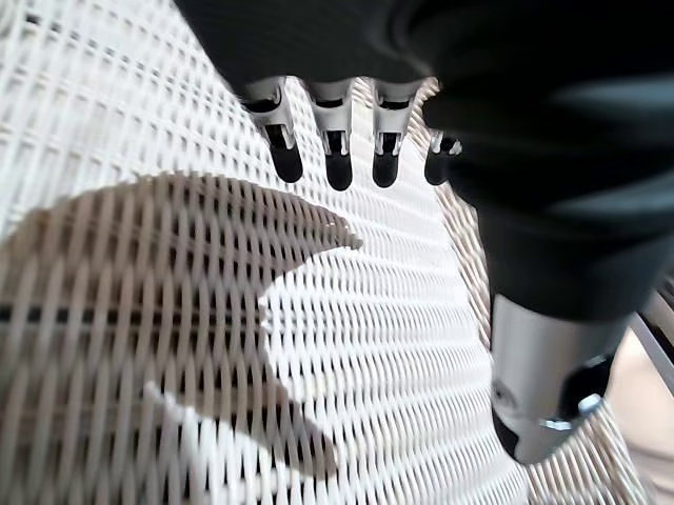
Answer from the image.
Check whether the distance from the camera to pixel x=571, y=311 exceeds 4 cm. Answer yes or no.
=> Yes.
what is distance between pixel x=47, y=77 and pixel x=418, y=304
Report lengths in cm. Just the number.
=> 21.8
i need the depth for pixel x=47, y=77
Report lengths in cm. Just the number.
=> 12.0
